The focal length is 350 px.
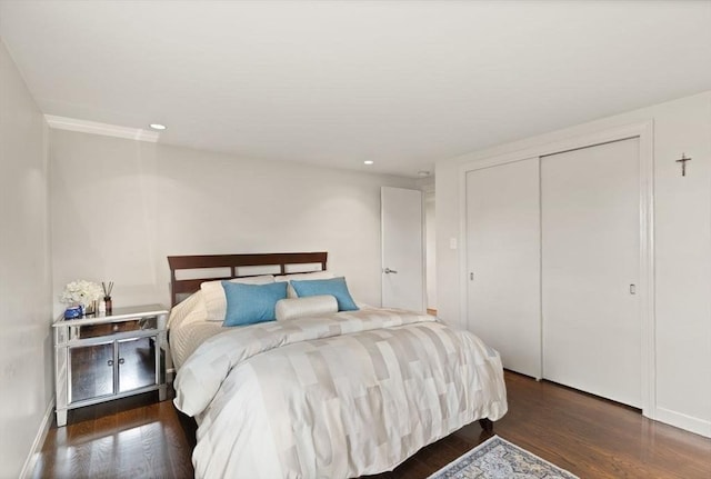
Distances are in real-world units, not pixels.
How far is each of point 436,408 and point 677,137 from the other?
2.49 m

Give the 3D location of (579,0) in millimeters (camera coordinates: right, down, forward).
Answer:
(912, -974, 1437)

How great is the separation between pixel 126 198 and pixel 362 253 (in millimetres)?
2754

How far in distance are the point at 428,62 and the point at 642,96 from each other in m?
1.64

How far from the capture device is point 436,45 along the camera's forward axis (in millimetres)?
1735

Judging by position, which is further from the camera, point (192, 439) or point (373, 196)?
point (373, 196)

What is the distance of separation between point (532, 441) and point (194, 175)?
362 centimetres

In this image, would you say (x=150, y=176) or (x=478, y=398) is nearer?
(x=478, y=398)

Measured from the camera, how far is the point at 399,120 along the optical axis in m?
2.80

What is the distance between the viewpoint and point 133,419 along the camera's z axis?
258 cm

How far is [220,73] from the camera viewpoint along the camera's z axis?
6.61 ft

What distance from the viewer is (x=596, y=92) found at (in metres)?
2.33

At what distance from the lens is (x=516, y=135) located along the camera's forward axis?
3.23 meters

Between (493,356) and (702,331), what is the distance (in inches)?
54.7

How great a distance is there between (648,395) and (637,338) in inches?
15.8

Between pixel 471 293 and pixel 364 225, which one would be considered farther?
pixel 364 225

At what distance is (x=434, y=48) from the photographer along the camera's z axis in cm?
176

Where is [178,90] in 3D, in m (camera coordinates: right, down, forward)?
(-1.13, -0.95, 2.24)

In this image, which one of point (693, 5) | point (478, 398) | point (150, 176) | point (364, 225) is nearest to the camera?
point (693, 5)

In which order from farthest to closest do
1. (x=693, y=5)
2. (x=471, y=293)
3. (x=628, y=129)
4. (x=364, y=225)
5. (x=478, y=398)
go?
(x=364, y=225), (x=471, y=293), (x=628, y=129), (x=478, y=398), (x=693, y=5)

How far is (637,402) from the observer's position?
2697 millimetres

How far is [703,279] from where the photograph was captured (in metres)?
2.35

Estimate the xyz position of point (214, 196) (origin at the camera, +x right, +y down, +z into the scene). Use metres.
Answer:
(-1.47, -0.45, 3.68)
